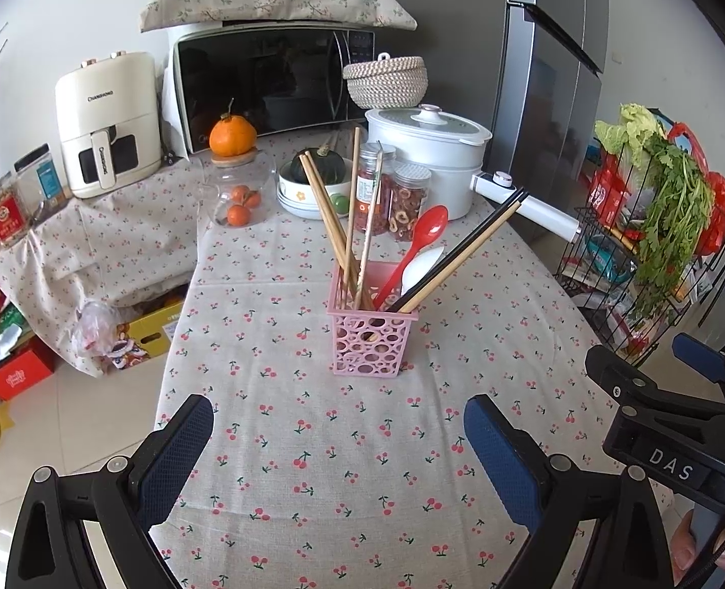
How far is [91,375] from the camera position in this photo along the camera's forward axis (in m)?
0.542

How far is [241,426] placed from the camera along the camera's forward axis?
27.2cm

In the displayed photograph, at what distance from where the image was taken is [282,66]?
50.5 cm

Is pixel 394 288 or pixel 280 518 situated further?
pixel 394 288

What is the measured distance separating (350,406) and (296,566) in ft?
0.554

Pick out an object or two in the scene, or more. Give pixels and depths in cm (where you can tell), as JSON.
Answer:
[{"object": "red spoon", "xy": [419, 244]}, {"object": "dark squash", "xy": [331, 169], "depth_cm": 51.8}, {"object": "air fryer", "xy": [107, 125], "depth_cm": 37.7}, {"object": "cherry-print tablecloth", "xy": [330, 475], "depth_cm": 24.5}, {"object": "microwave", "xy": [269, 84], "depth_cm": 52.0}, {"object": "white pot", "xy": [426, 155], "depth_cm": 46.3}]

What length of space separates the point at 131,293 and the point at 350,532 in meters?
0.635

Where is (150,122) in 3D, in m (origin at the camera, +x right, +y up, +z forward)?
(-0.433, 0.370, 0.465)

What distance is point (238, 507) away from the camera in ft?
0.689

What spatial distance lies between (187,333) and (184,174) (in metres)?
0.398

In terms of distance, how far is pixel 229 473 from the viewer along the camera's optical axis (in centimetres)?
23.3

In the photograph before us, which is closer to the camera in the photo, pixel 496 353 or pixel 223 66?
pixel 496 353

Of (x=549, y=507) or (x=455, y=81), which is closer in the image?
(x=549, y=507)

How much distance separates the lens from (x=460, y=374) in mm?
336

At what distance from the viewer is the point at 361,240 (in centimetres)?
51.6

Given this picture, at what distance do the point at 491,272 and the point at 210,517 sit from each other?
1.646 ft

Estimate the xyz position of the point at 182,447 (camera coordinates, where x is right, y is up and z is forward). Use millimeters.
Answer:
(-55, -47, 75)

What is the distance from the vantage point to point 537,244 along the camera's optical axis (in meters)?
1.129
